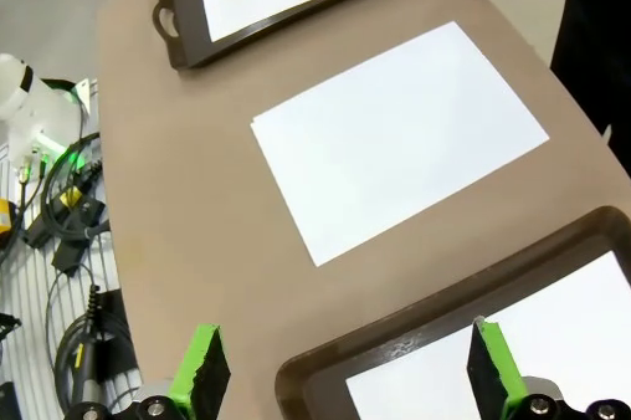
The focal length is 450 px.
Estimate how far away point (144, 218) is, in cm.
53.7
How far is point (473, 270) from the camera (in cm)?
43.3
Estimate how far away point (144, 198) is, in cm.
54.8
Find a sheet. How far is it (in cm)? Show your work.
Position in the image: (421, 121)
Edge pixels: (282, 194), (503, 77)
Apparent size = sqrt((503 - 282)**2 + (194 - 77)**2) = 250 px
Actual size ~ 30.0 cm
Depth = focal length * actual size / apparent size = 450 * 30.0 / 250 = 54.0 cm
